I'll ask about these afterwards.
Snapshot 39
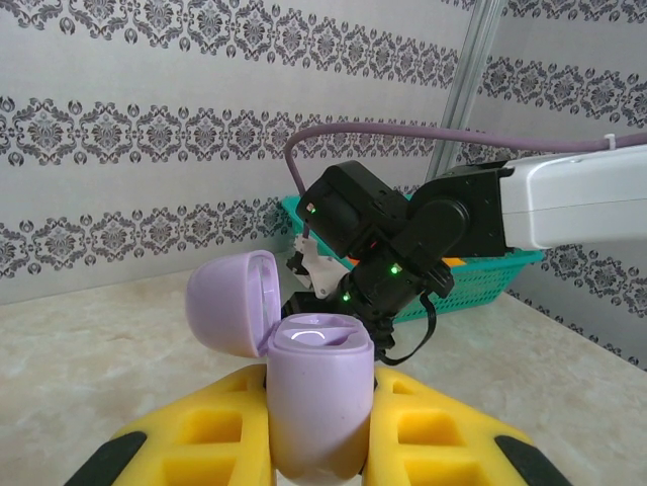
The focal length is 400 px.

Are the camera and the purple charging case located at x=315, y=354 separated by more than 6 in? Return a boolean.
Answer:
false
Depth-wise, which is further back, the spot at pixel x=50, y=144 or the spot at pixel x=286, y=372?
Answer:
the spot at pixel x=50, y=144
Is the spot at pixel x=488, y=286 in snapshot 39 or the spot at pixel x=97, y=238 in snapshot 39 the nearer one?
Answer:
the spot at pixel x=97, y=238 in snapshot 39
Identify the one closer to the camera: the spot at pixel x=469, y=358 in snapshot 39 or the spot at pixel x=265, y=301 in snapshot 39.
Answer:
the spot at pixel x=265, y=301 in snapshot 39
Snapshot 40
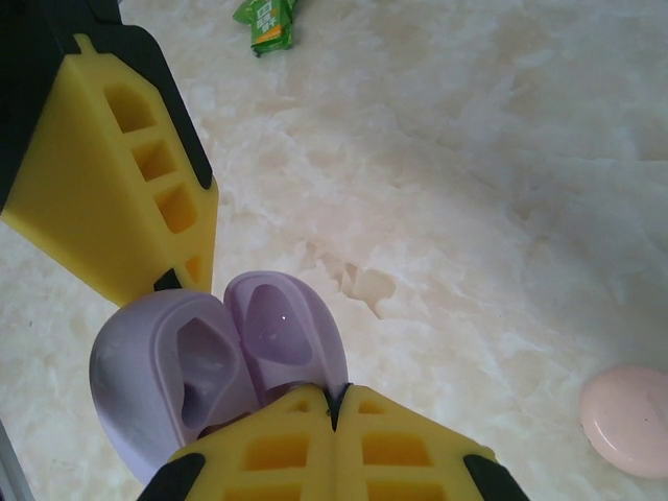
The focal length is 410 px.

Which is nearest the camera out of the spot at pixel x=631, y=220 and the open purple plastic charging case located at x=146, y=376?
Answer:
the open purple plastic charging case located at x=146, y=376
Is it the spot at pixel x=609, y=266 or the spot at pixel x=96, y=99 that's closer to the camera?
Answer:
the spot at pixel x=96, y=99
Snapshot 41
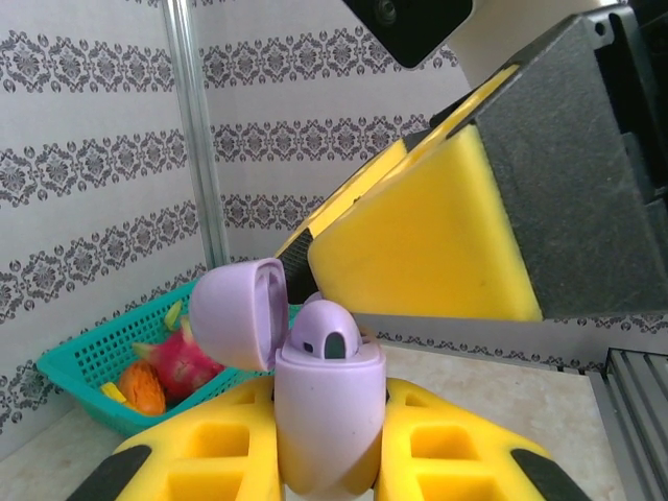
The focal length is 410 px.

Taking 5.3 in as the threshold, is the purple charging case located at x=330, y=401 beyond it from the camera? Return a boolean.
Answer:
false
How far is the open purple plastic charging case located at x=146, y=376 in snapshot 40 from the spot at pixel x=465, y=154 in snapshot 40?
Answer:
10.3 in
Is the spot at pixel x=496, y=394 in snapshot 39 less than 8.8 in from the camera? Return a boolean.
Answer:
false
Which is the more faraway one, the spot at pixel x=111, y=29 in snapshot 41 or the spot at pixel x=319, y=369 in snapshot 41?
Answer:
the spot at pixel x=111, y=29 in snapshot 41
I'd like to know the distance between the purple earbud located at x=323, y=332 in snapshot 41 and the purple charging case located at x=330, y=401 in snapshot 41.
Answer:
0.4 in
